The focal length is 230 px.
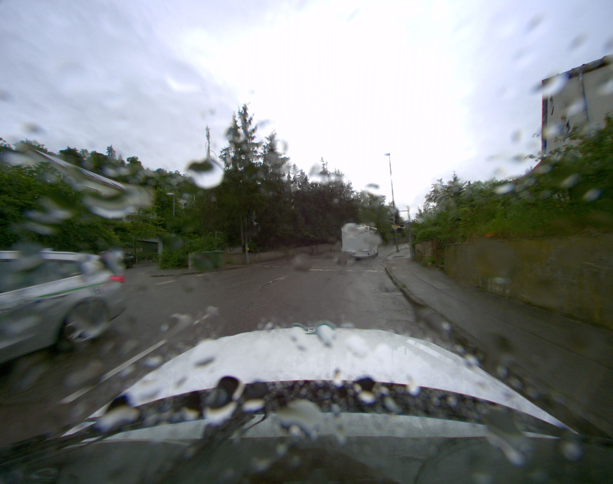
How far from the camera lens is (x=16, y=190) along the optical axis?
17.5 m

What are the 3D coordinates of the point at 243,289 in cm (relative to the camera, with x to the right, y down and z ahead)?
(-224, 161, 763)

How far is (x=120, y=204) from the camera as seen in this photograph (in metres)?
40.9

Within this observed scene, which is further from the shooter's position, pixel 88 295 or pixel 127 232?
pixel 127 232

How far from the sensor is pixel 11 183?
1922cm

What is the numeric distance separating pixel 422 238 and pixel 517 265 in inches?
379

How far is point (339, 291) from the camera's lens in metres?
7.10

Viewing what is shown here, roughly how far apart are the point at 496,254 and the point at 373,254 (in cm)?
1433

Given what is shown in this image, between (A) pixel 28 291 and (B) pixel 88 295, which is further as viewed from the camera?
(B) pixel 88 295

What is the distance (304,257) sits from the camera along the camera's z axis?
77.4ft

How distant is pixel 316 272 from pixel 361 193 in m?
43.9

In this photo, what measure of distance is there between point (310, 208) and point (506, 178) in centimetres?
2313

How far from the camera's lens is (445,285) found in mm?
6920

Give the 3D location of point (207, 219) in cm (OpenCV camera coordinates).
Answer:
(-749, -153, 1654)

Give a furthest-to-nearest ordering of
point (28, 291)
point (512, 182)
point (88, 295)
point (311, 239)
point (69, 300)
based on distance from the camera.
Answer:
point (311, 239)
point (512, 182)
point (88, 295)
point (69, 300)
point (28, 291)

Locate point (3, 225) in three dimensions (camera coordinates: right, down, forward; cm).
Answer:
(-2014, -101, 1502)

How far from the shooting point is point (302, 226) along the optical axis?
88.3 ft

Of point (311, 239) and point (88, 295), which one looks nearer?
point (88, 295)

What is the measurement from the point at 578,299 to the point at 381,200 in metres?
48.0

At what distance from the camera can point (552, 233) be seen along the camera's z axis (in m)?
4.59

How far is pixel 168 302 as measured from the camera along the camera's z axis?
19.6 feet

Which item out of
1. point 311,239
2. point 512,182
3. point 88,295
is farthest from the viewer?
point 311,239

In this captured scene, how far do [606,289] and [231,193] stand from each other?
64.7ft
